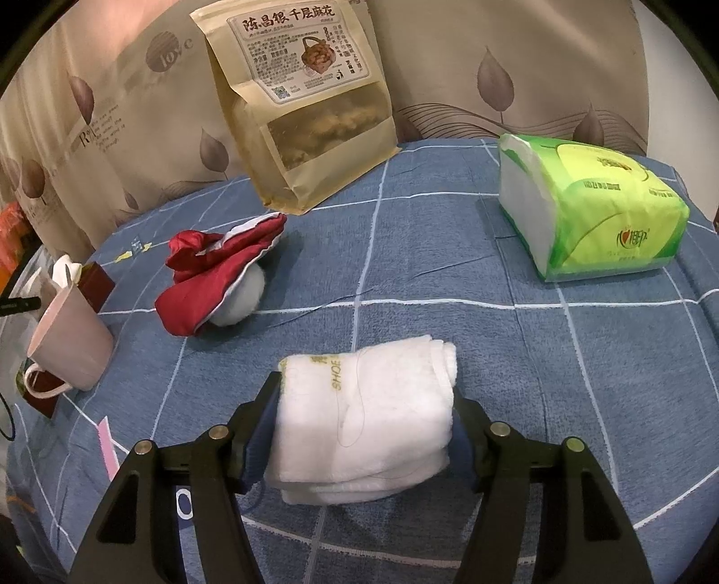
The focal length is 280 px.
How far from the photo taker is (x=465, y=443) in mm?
72

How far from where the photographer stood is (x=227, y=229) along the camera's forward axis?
0.275 meters

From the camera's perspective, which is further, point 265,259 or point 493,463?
point 265,259

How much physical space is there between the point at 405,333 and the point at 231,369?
0.104 metres

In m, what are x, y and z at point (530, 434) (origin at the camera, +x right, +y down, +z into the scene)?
(0.074, 0.056, 0.093)

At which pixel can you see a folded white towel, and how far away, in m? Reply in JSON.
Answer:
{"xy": [364, 413], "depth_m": 0.093}

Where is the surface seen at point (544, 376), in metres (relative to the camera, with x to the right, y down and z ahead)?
(0.089, 0.034, 0.107)

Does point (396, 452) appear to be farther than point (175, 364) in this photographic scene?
No

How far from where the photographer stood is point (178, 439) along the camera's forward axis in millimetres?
126

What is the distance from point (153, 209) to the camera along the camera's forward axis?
0.469 m

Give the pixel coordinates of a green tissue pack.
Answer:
(592, 207)

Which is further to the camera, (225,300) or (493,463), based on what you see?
(225,300)

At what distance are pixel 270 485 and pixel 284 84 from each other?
28.6 cm

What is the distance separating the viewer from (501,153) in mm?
153

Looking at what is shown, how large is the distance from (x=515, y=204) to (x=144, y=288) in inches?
14.50

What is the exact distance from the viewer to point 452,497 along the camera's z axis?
86 millimetres

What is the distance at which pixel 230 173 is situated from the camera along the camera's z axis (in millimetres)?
410

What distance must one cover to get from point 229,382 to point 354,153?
246 mm

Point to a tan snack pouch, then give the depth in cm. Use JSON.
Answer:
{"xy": [305, 103], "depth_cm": 19.9}

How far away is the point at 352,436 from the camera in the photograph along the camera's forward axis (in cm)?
8.9
